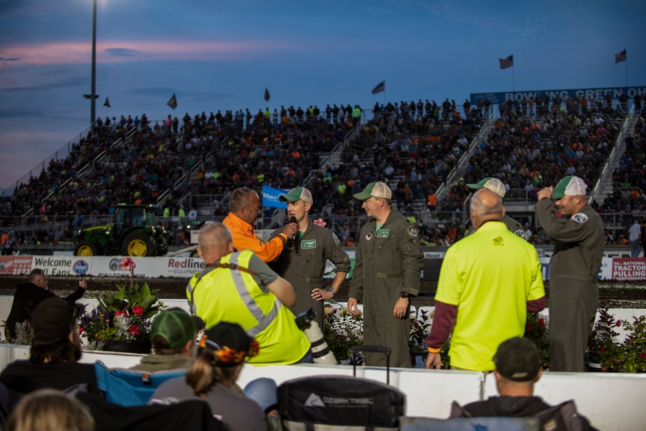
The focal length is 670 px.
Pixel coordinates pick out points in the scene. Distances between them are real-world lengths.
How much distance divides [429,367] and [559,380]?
0.84m

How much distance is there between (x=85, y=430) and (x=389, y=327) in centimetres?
409

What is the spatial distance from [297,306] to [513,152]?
86.4 ft

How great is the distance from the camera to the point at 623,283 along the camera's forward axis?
18.6m

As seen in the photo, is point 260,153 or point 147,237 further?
point 260,153

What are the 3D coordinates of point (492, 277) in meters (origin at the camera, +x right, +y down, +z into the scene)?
(1.08, 0.39, 4.25)

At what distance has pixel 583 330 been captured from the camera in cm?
536

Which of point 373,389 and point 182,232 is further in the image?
point 182,232

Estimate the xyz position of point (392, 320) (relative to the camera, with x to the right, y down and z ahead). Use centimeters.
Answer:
(63, 96, 611)

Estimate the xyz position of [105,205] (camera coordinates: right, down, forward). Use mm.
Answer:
(-10709, -508, 32844)

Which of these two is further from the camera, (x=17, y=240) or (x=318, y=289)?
(x=17, y=240)

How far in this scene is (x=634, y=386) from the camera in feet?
14.1

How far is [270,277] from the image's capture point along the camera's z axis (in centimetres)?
418

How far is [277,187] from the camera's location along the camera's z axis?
1234 inches

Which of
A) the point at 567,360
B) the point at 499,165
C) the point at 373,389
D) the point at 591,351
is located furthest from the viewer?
the point at 499,165

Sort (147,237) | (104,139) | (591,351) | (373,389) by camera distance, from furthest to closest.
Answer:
(104,139)
(147,237)
(591,351)
(373,389)

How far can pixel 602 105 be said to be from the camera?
35500 millimetres

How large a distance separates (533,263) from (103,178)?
1381 inches

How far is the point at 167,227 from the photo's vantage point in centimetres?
2895

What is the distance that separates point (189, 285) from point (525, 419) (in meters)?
2.47

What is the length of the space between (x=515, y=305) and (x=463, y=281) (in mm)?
373

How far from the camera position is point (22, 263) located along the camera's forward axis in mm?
23938

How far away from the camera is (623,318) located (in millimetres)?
7293
